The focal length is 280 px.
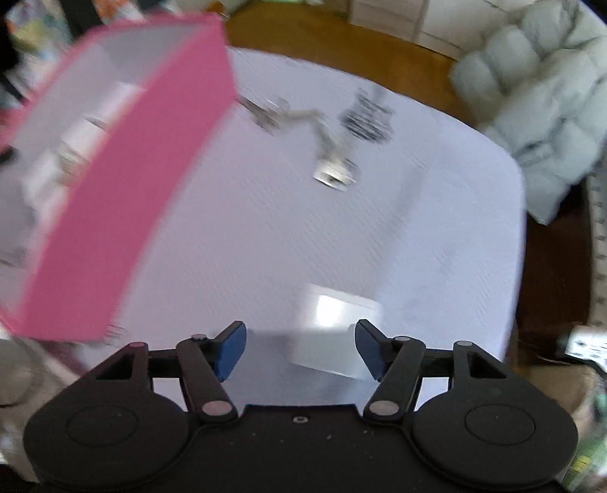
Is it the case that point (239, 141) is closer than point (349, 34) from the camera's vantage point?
Yes

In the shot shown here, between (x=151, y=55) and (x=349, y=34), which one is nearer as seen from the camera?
(x=151, y=55)

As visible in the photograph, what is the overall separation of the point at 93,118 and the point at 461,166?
1.512ft

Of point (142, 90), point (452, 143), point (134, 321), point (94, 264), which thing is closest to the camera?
point (142, 90)

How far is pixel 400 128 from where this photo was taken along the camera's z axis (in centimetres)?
26.0

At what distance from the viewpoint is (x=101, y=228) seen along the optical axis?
6.43 inches

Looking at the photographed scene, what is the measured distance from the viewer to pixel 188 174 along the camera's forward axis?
0.805ft

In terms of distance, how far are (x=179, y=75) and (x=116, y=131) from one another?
0.071 meters

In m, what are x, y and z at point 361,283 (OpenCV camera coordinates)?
(0.050, 0.015, 0.219)

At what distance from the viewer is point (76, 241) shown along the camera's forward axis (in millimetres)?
143

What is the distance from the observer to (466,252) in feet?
0.734

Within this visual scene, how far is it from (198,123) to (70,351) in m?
0.250

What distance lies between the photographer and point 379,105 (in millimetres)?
268

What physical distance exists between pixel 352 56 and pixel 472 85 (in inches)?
37.19

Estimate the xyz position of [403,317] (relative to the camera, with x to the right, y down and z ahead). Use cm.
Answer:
(8.2, 4.2, 20.9)

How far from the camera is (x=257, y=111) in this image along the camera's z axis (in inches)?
10.40

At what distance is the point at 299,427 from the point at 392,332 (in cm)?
17.0

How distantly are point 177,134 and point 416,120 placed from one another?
0.243m

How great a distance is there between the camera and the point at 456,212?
234 mm

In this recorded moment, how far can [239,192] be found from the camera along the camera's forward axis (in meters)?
0.243

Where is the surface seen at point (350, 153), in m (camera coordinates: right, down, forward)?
(0.049, -0.106, 0.253)

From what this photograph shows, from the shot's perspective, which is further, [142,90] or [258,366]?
[258,366]

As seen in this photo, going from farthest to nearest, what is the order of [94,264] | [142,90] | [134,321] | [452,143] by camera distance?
[452,143] > [134,321] > [94,264] > [142,90]
